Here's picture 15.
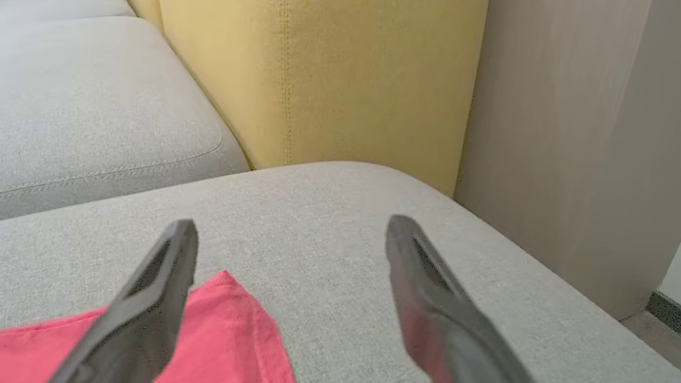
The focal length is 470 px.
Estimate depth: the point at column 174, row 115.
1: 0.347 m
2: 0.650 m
2
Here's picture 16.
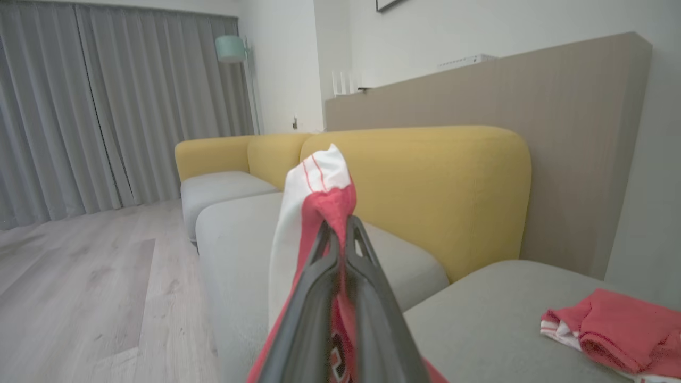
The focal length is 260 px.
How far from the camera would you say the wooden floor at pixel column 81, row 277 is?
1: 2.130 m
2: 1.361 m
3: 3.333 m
2
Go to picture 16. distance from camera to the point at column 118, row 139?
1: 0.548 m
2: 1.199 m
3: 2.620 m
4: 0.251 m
3
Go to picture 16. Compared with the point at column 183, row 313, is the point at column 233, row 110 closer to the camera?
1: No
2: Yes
1
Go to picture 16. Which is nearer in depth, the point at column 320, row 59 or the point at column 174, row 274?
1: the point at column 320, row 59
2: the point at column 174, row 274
2
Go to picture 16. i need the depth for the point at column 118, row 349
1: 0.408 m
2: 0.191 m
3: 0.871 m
3
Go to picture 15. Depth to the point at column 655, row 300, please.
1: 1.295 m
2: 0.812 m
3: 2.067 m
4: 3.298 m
2
